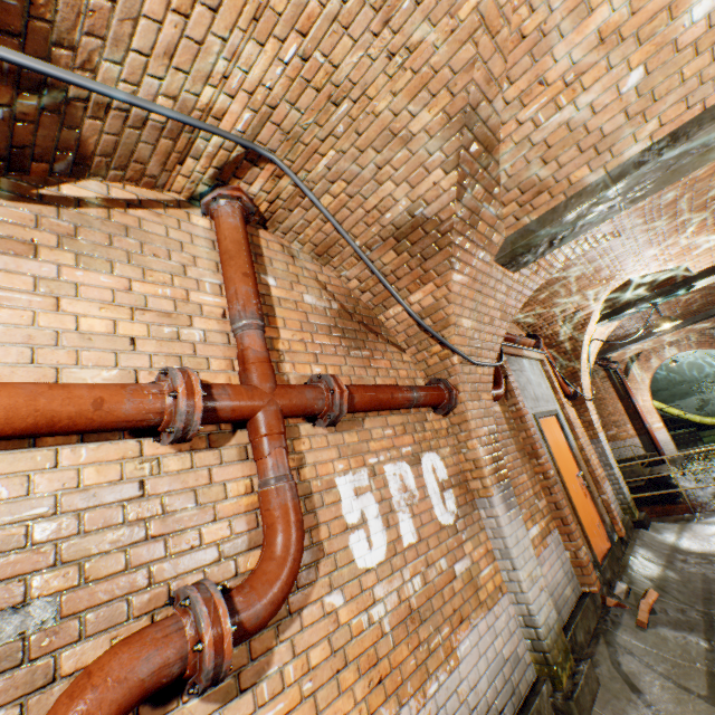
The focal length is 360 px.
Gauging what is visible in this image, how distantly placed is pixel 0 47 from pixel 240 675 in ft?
8.46

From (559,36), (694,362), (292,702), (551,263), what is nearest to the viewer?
(292,702)

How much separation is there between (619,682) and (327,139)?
5207 mm

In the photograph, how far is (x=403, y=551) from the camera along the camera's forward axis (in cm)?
262

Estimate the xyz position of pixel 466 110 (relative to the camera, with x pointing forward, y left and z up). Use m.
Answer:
(2.27, -0.69, 1.57)

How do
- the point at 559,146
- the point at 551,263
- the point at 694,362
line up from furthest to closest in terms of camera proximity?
the point at 694,362 > the point at 551,263 > the point at 559,146

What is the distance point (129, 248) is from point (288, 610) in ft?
7.21

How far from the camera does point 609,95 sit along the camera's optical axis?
2393 mm

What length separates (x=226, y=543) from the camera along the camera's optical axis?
1.80 metres

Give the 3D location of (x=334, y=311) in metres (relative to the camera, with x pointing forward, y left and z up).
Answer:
(3.20, 0.20, 0.41)

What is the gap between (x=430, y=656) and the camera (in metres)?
2.40

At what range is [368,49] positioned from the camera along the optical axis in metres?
1.94

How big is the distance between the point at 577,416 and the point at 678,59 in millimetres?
6725

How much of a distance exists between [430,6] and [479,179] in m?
1.17

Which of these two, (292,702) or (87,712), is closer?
(87,712)

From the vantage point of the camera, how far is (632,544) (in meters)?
6.05

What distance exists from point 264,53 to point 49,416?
77.4 inches

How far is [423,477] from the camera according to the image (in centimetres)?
313

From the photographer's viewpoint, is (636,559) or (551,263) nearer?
(551,263)

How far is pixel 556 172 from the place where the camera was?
9.43ft

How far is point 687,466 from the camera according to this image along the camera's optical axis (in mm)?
13273

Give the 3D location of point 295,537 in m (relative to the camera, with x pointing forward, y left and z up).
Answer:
(1.86, 0.32, -0.94)

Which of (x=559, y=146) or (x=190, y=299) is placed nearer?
(x=190, y=299)
